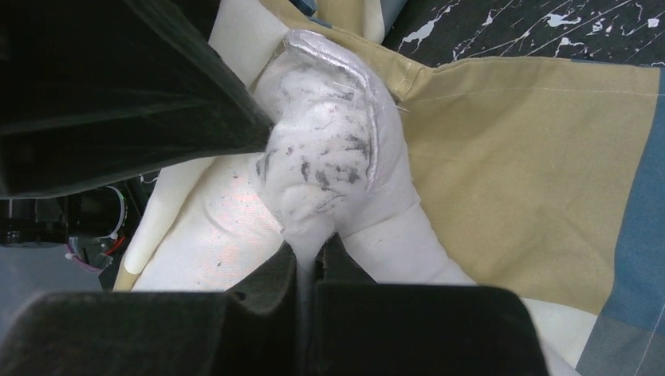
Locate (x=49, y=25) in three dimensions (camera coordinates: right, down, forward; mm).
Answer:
(-59, -34, 71)

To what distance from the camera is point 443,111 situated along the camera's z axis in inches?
10.73

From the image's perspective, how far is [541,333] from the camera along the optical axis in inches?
9.04

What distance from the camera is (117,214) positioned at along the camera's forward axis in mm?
414

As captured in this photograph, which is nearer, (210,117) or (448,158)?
(210,117)

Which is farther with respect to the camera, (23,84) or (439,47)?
(439,47)

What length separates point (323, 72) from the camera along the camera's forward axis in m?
0.12

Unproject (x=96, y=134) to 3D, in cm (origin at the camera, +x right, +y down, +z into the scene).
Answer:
(-6.5, -1.5, 9.4)

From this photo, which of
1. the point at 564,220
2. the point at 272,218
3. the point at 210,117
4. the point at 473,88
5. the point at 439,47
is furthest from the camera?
the point at 439,47

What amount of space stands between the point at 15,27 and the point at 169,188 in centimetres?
9.2

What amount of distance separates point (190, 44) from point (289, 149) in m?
0.04

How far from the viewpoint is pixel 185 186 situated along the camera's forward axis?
0.508 ft

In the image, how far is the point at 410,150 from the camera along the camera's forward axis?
284 mm

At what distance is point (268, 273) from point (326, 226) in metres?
0.03

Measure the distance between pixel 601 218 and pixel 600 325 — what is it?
6.8cm

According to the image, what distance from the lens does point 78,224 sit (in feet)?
1.24

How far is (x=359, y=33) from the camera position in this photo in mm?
294

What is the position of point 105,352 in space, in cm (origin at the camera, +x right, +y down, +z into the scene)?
(-2.0, 1.4, 3.0)

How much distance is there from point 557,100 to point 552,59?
0.03 m

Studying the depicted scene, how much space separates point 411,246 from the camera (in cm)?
14.5

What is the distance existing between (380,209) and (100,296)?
108 mm

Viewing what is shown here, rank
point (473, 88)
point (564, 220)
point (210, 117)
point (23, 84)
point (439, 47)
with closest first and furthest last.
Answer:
point (23, 84)
point (210, 117)
point (564, 220)
point (473, 88)
point (439, 47)

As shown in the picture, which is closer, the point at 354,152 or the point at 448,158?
the point at 354,152
